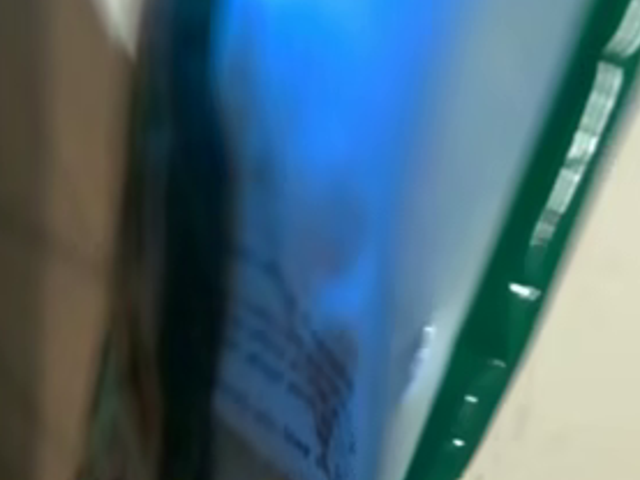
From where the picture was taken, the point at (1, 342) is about 20.5 centimetres away.
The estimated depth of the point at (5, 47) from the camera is 20.6 centimetres.
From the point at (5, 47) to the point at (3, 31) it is 0.4 centimetres.
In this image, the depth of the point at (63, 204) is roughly 23.5 centimetres.
